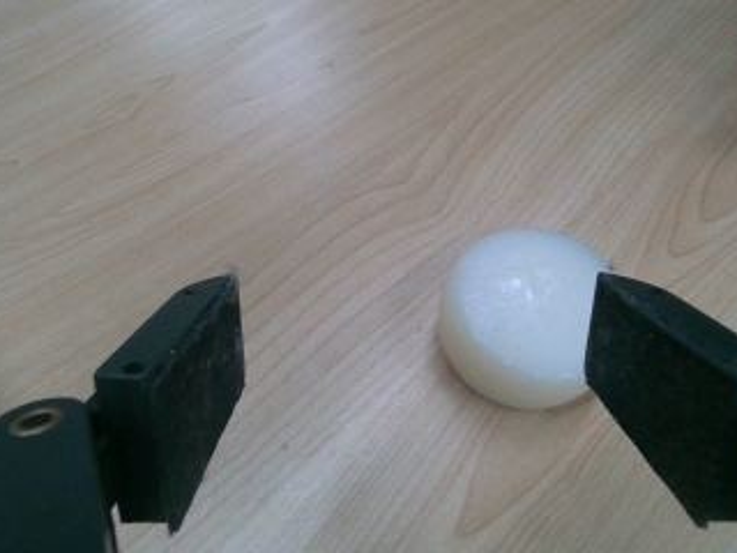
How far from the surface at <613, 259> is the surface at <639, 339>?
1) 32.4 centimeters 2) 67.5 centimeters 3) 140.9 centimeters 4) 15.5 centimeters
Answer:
4
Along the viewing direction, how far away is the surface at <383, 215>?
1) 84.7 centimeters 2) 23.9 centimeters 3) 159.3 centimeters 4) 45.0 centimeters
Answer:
2
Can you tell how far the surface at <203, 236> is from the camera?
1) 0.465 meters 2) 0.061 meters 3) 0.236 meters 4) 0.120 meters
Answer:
3
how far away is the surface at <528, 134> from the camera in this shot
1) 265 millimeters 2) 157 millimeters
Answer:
1
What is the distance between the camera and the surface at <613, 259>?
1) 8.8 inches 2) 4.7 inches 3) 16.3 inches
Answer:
1
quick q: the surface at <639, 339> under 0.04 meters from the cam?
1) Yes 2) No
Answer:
2
